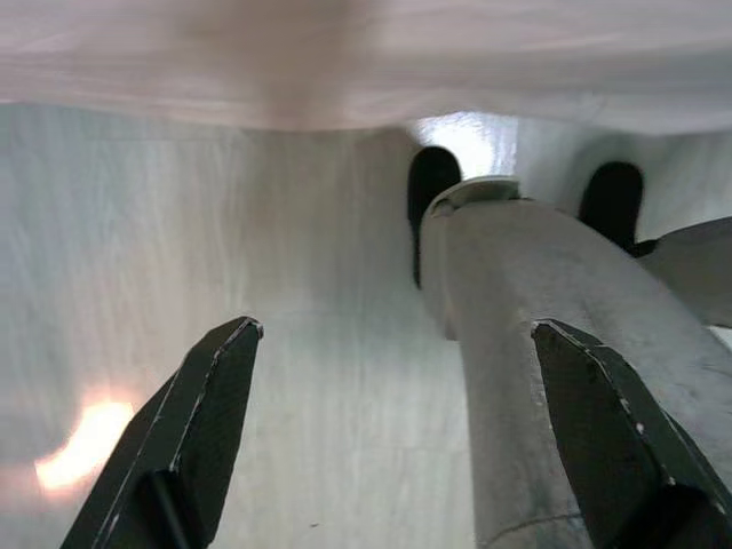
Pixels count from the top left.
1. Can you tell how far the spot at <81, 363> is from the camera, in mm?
~678 millimetres
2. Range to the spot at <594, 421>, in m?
~0.084 metres
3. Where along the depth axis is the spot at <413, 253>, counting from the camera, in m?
~0.602 metres
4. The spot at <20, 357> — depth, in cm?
~68.6 centimetres
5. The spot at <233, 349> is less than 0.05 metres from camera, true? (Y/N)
N
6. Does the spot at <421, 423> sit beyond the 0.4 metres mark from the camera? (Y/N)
Y
